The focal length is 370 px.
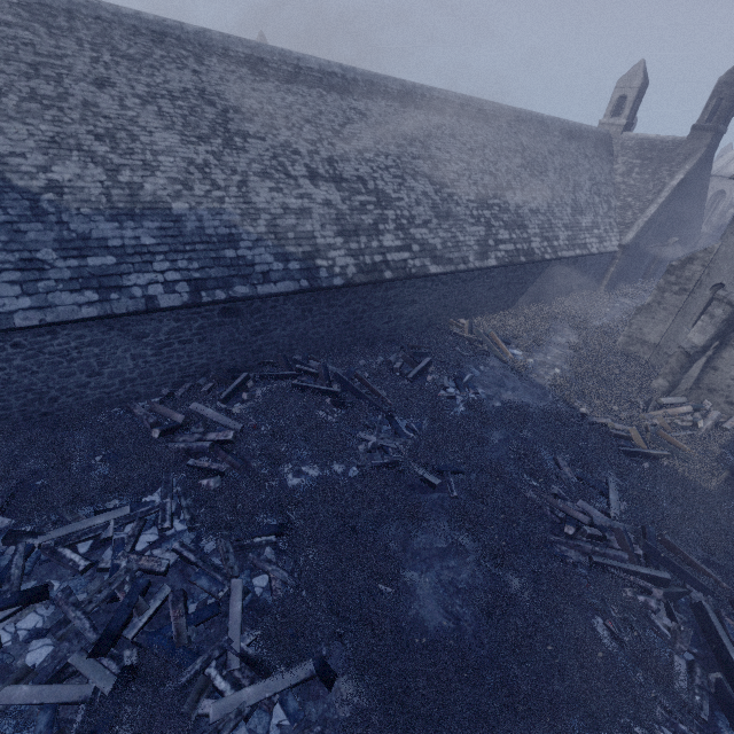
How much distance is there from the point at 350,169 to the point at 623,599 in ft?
46.7

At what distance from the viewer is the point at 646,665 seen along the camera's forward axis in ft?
19.9

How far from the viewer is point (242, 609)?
617 cm

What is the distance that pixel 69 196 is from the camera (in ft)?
28.1

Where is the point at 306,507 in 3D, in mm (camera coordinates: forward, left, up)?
(7754, 1272, -2968)

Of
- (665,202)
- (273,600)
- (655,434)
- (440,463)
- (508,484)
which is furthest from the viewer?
(665,202)

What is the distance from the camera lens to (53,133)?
8742 millimetres

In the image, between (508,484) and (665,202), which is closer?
(508,484)

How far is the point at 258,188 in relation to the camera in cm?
1109

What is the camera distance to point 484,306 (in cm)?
1730

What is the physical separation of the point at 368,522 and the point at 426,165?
14.4m

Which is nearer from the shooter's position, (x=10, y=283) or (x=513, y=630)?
(x=513, y=630)

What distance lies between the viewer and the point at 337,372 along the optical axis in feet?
36.9

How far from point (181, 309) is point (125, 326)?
1.31m

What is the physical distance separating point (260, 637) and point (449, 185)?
54.7 feet

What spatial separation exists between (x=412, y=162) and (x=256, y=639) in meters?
16.3

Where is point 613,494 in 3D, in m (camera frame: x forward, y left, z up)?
(9.15, -6.13, -3.19)

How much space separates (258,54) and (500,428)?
586 inches

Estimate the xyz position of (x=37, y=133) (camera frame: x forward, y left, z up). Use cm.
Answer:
(858, 771, 546)

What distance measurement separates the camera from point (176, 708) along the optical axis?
493 cm

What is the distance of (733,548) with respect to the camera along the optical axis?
830 centimetres

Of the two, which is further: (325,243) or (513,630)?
(325,243)

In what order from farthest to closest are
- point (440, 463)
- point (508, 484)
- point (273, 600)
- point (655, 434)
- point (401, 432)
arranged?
point (655, 434) > point (401, 432) > point (440, 463) > point (508, 484) > point (273, 600)
